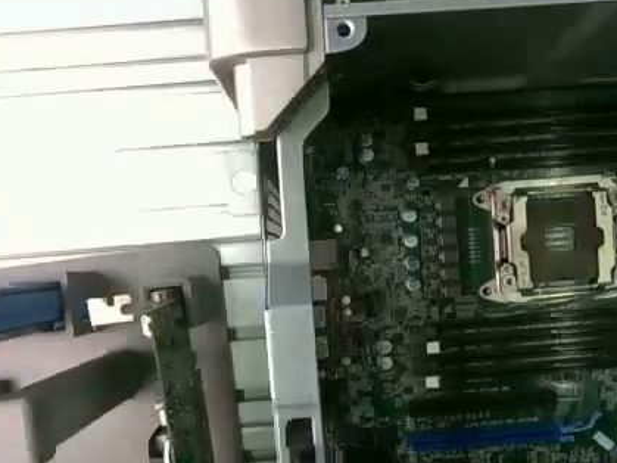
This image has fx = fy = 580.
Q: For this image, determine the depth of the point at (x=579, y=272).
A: 0.347m
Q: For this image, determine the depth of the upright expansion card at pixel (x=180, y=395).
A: 0.303m
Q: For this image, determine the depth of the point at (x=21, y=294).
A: 0.296m
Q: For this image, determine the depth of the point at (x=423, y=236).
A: 0.353m
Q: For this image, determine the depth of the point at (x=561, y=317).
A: 0.347m
